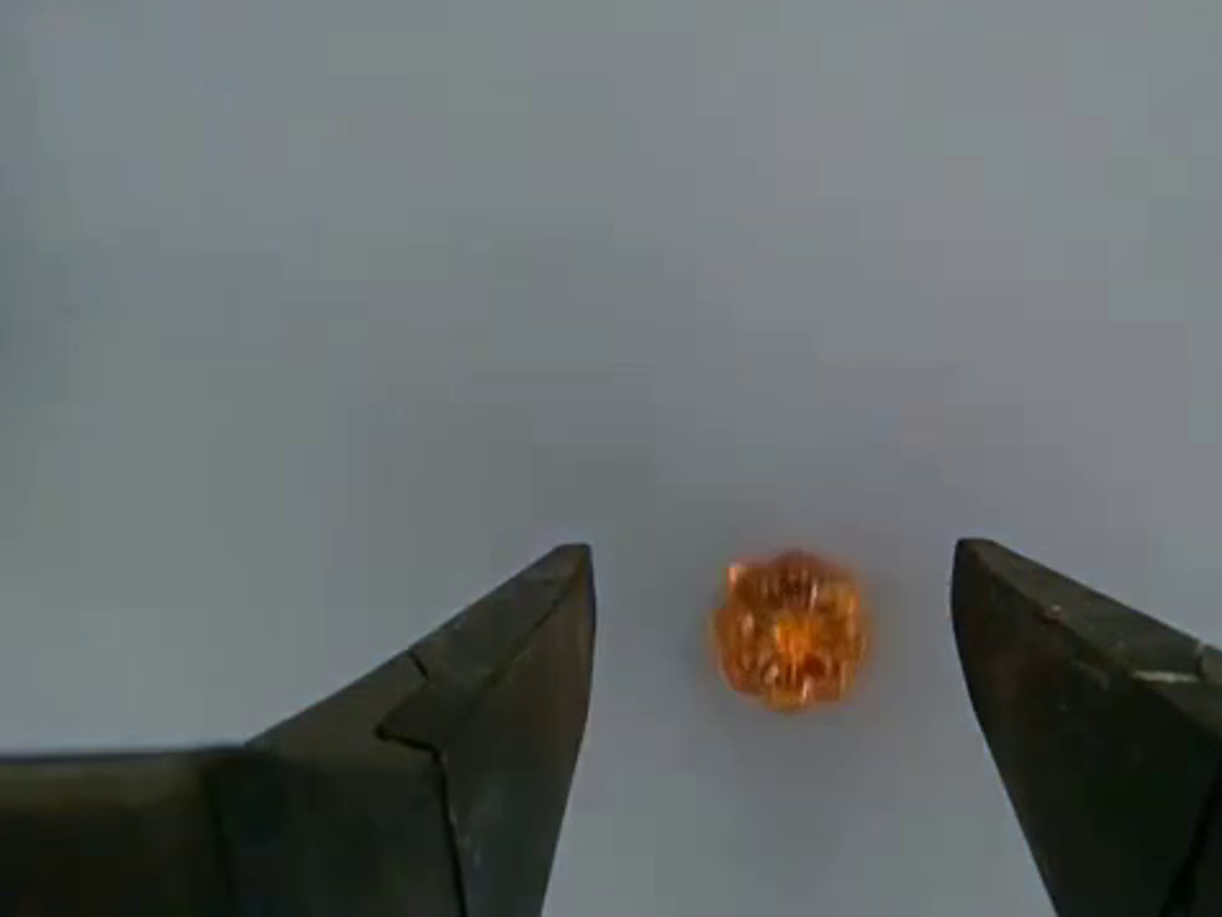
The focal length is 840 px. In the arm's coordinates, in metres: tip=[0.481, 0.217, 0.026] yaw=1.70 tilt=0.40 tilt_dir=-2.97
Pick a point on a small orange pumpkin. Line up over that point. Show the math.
Small orange pumpkin: at (789, 630)
Going straight down, the gripper lands at: (765, 582)
Gap right in the image ~ 0.003 m
Gap up in the image ~ -0.007 m
Image right, in the arm's axes = (cos(yaw), sin(yaw)) = (cos(1.70), sin(1.70)) = (-0.129, 0.992)
Image up, in the arm's axes = (-sin(yaw), cos(yaw)) = (-0.992, -0.129)
Move = gap right * image right + gap up * image up = 0.003 * (-0.129, 0.992) + (-0.007) * (-0.992, -0.129) = (0.007, 0.004) m
New position = tip + move = (0.481, 0.217) + (0.007, 0.004) = (0.488, 0.221) m
Length of the move = sqrt(0.007**2 + 0.004**2) = 0.008 m
Lined up before moving (within 0.02 m)? 0.008 < 0.02, so yes
